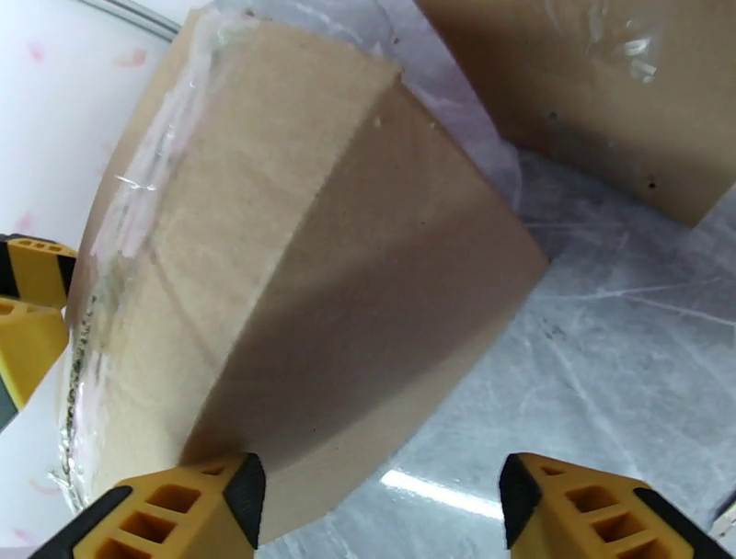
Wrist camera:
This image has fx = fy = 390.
Q1. What distance separates the spot at pixel (170,84) from the camera? Reply in plain English.
A1. In camera coordinates, the spot at pixel (170,84) has a depth of 96mm.

Q2. What distance separates the spot at pixel (557,400) from the camera? Reply in plain English.
A2. In camera coordinates, the spot at pixel (557,400) has a depth of 181mm.

Q3. What distance separates the spot at pixel (320,121) from the camera? Reply in plain English.
A3. In camera coordinates, the spot at pixel (320,121) has a depth of 61mm.

Q4. What distance separates the spot at pixel (607,295) from the camera? Reply in plain English.
A4. In camera coordinates, the spot at pixel (607,295) has a depth of 174mm.

